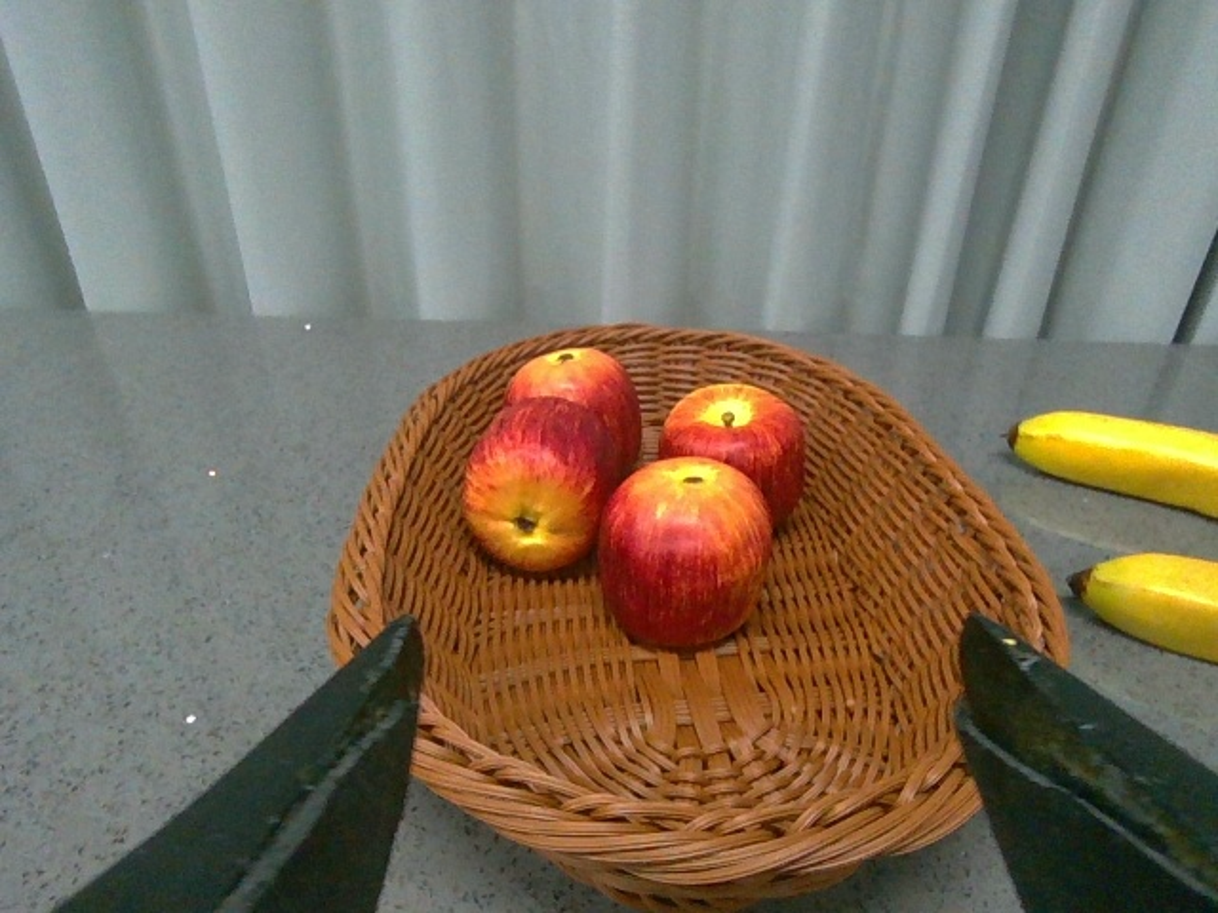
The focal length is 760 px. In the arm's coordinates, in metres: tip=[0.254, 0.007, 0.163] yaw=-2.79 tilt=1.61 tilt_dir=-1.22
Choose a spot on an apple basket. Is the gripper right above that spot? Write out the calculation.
Apple basket: at (729, 775)
Going straight down, the gripper lands: below the picture
Gap right in the picture: about 0.035 m
Gap up in the picture: about 0.092 m
Picture right, in the arm's axes = (cos(yaw), sin(yaw)) = (cos(-2.79), sin(-2.79)) = (-0.939, -0.344)
Picture up, in the arm's axes = (-sin(yaw), cos(yaw)) = (0.344, -0.939)
Move = gap right * picture right + gap up * picture up = 0.035 * (-0.939, -0.344) + 0.092 * (0.344, -0.939) = (-0.001, -0.098) m
New position = tip + move = (0.254, 0.007) + (-0.001, -0.098) = (0.253, -0.091) m
Distance to move = sqrt((-0.001)^2 + (-0.098)^2) = 0.098 m
Lined up (within 0.02 m)? 0.098 >= 0.02, so no
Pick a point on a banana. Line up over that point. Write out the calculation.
Banana: at (1152, 461)
Going straight down, the gripper lands: below the picture
Gap right in the picture: about 0.293 m
Gap up in the picture: about 0.287 m
Picture right, in the arm's axes = (cos(yaw), sin(yaw)) = (cos(-2.79), sin(-2.79)) = (-0.939, -0.344)
Picture up, in the arm's axes = (-sin(yaw), cos(yaw)) = (0.344, -0.939)
Move = gap right * picture right + gap up * picture up = 0.293 * (-0.939, -0.344) + 0.287 * (0.344, -0.939) = (-0.176, -0.370) m
New position = tip + move = (0.254, 0.007) + (-0.176, -0.370) = (0.078, -0.363) m
Distance to move = sqrt((-0.176)^2 + (-0.370)^2) = 0.410 m
Already lined up (within 0.02 m)? 0.410 >= 0.02, so no
